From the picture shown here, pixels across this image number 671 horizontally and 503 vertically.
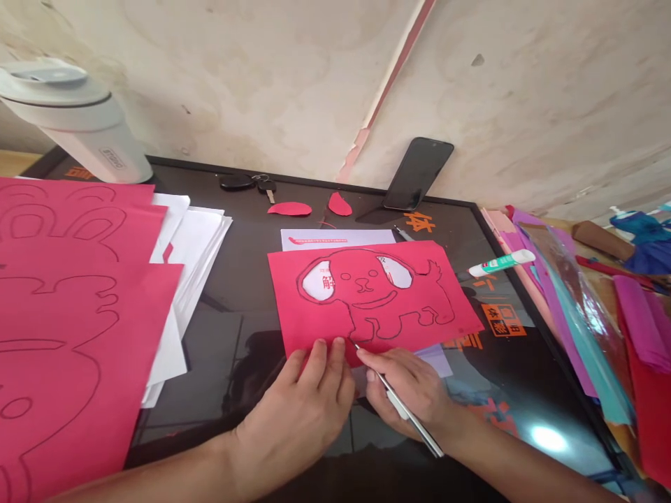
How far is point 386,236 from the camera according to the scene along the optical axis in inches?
15.51

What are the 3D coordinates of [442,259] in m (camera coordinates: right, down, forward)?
(0.187, 0.020, 0.383)

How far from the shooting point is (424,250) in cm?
38.6

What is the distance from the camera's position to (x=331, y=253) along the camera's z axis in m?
0.340

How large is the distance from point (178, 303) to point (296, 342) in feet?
0.496

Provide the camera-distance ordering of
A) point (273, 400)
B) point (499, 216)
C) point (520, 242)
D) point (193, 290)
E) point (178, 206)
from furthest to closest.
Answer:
point (499, 216), point (520, 242), point (178, 206), point (193, 290), point (273, 400)

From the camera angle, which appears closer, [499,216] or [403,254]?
[403,254]

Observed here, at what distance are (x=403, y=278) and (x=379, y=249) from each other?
0.239ft

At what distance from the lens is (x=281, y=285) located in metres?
0.293

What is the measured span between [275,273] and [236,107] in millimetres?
303

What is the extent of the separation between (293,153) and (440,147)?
0.245 metres

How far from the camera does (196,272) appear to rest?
0.279 meters

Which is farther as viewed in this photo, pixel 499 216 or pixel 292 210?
pixel 499 216

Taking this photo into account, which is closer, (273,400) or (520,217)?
(273,400)

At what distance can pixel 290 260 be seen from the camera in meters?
0.316

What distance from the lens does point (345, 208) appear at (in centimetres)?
41.1

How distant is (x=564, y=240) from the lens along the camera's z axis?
21.44 inches

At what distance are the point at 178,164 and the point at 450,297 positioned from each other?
21.87 inches

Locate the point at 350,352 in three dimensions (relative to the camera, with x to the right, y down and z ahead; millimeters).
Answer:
(18, 162, 265)

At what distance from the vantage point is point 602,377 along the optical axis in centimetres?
34.4

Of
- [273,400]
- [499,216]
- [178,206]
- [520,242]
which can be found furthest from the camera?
[499,216]

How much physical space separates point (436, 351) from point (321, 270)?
0.690 feet

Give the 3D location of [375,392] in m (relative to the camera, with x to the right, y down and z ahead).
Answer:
(0.040, 0.184, 0.215)
